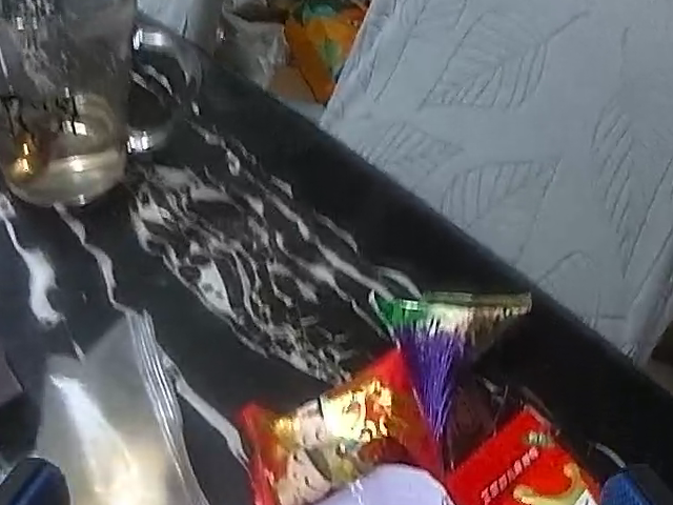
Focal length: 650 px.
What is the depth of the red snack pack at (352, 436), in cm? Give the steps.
Physical size: about 6.5 cm
Edges: (249, 474), (421, 412)
Apparent size = sqrt((421 - 249)^2 + (474 - 412)^2) = 183 px
Distance from the camera = focal length * physical size / apparent size = 650 * 6.5 / 183 = 23.1 cm
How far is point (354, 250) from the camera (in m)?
0.331
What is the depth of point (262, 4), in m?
2.170
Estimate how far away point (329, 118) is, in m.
0.667
